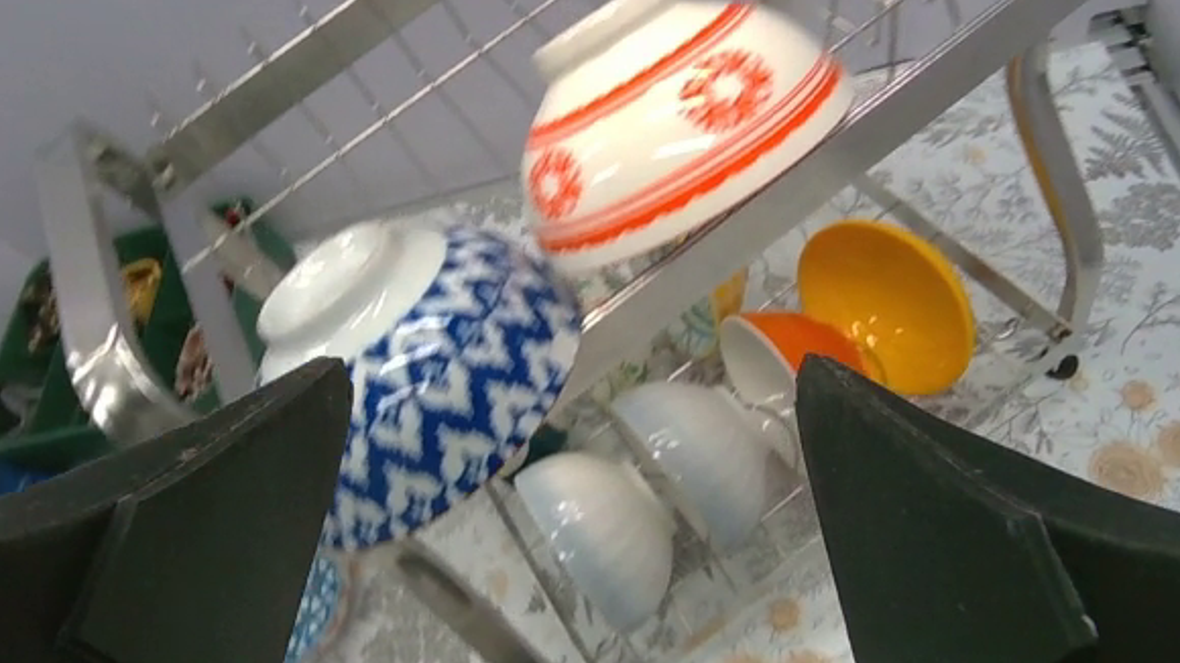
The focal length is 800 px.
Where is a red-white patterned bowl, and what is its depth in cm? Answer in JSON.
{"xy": [684, 102], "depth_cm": 21.1}
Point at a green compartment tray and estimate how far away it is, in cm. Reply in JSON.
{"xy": [60, 438], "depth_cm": 73.5}
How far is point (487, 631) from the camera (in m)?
0.395
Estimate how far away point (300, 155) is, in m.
0.799
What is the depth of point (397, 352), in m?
0.215
